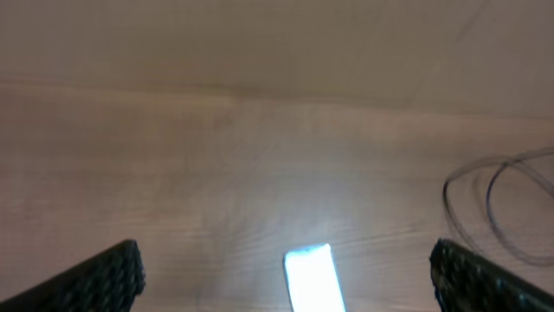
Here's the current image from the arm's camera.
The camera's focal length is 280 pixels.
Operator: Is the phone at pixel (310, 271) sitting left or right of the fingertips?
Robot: Right, that's it.
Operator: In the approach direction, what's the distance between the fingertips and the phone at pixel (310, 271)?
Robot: Approximately 23.7cm.
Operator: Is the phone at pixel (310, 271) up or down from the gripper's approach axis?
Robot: You'd move down.
